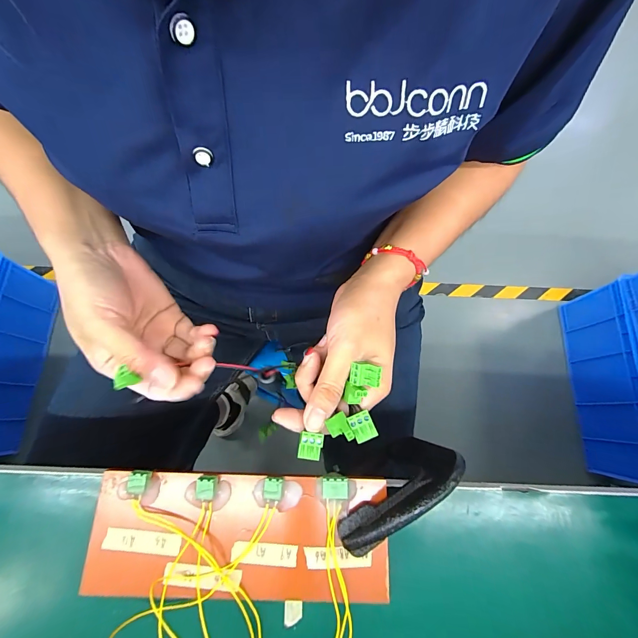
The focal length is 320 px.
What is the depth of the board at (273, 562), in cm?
21.3
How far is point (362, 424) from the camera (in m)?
0.219
